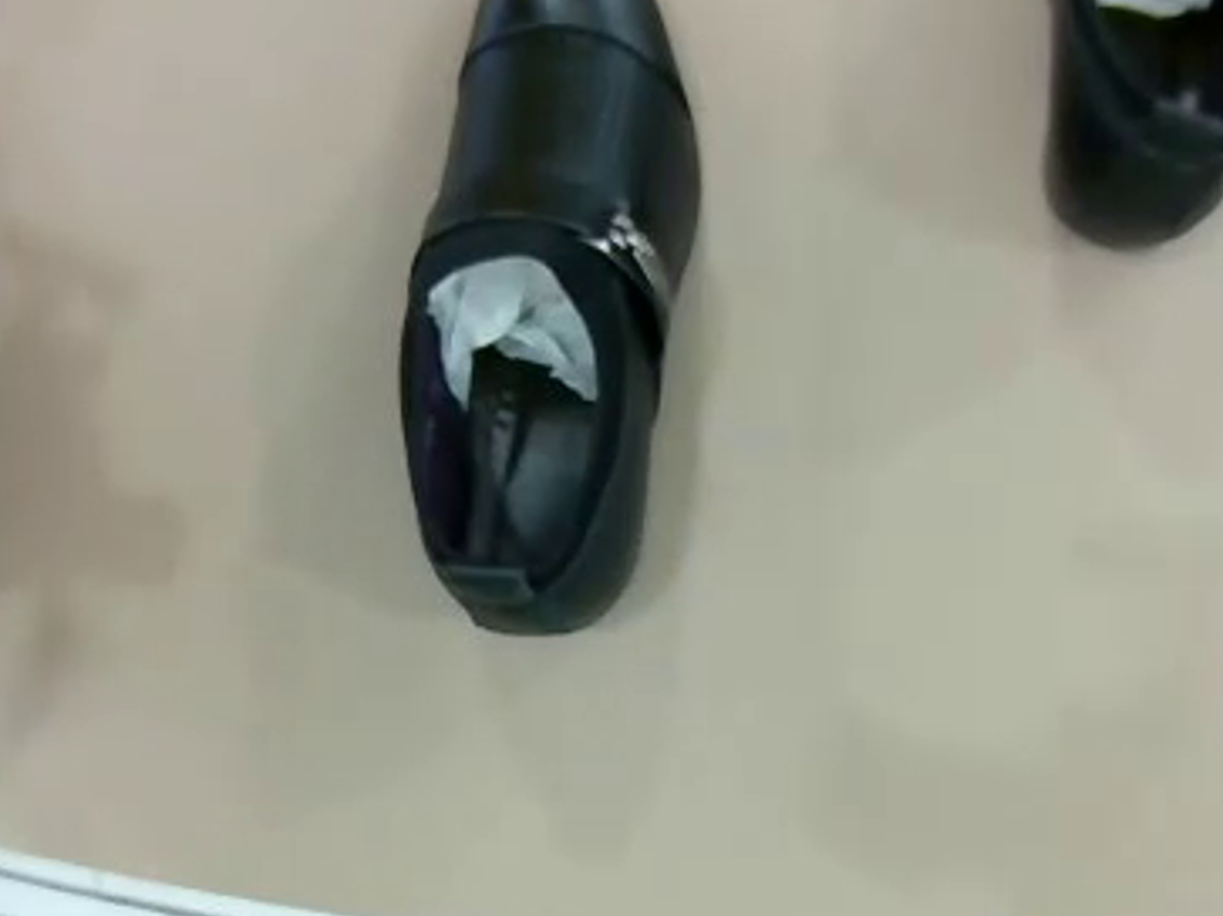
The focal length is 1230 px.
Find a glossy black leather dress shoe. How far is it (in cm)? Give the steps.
Pixel: (571, 153)
Edge pixels: (422, 249), (671, 293)
Size in the image = √((671 - 422)² + (293 - 249)²) = 253 px
True size ≈ 7.9 cm
Depth = focal length × true size / size in the image = 1230 × 7.9 / 253 = 38.4 cm
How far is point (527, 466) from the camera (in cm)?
38.5
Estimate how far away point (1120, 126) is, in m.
0.341
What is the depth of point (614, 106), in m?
0.390
